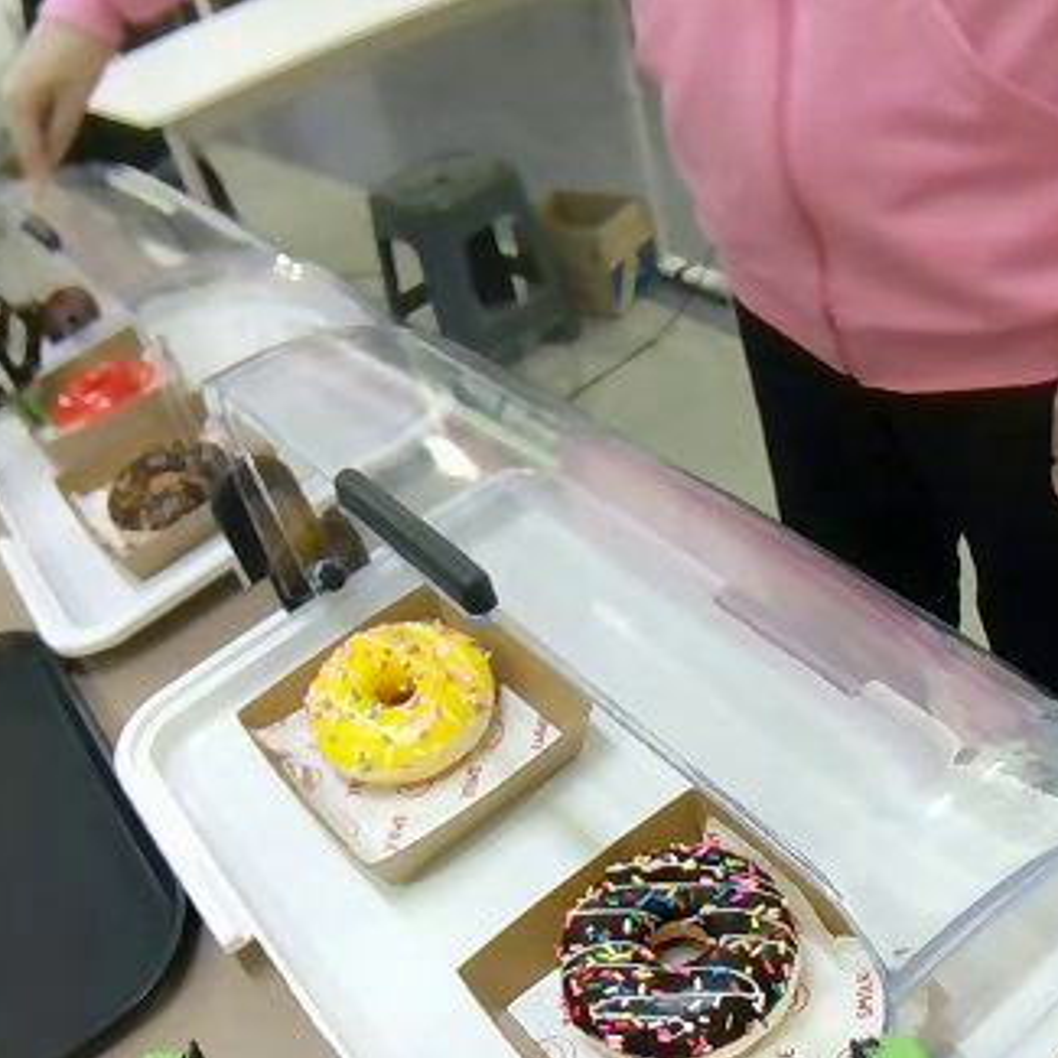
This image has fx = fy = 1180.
Q: Tell me the width of the yellow donut at (398, 704) in the real world. Reply in plain English.
A: 9.1 cm wide.
Q: distance from camera to the yellow donut at (398, 704)? Reply in plain English.
A: 57.9 cm from the camera.
